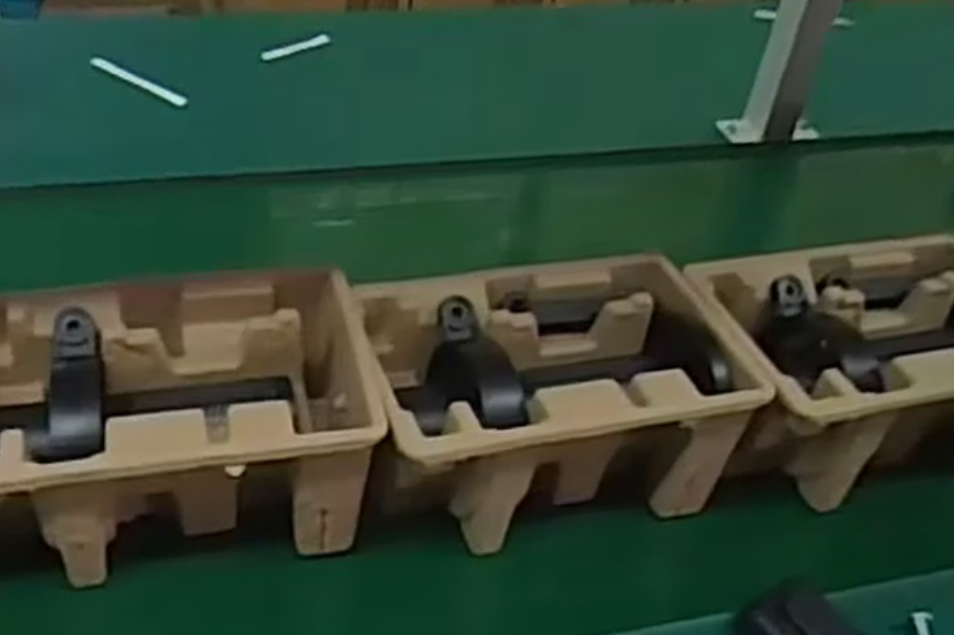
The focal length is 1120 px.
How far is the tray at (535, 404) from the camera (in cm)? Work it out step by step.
Endpoints: (381, 391), (774, 391)
Physical span ≈ 23.9 cm
Span in the image = 774 - 381 = 393 px
Distance from the camera = focal length × physical span / span in the image = 1120 × 23.9 / 393 = 68.1 cm
